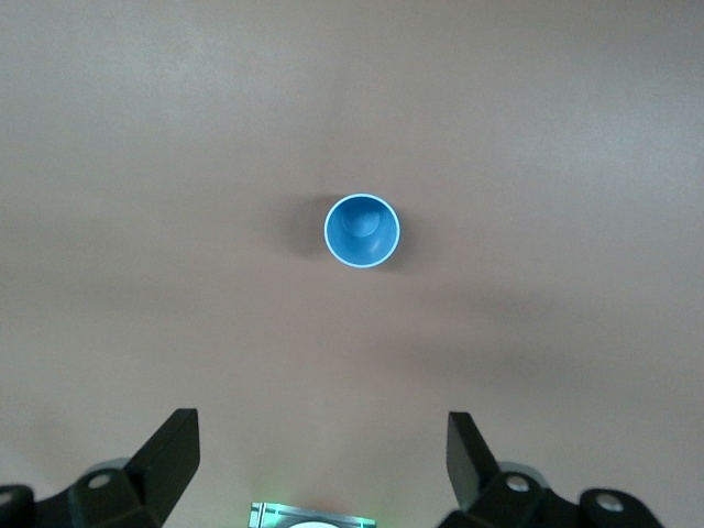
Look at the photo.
1. How far to go forward till I'm level with the light-blue cup in mm? Answer in JSON.
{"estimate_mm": 394}
2. sideways move needed to align with the light-blue cup in mm? Answer in JSON. Count left as positive.
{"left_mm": -26}
